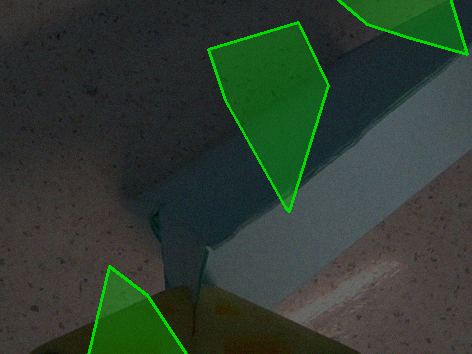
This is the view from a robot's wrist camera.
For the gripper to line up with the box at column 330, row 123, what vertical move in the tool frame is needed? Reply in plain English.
The end-effector-frame vertical offset from the gripper line to the box at column 330, row 123 comes out to 26 mm up.
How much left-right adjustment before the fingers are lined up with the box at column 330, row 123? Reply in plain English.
Laterally, the box at column 330, row 123 lies away from the gripper tips by 38 mm right.
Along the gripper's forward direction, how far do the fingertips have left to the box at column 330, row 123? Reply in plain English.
Along the tool axis, the box at column 330, row 123 sits beyond the tool tip by 44 mm.
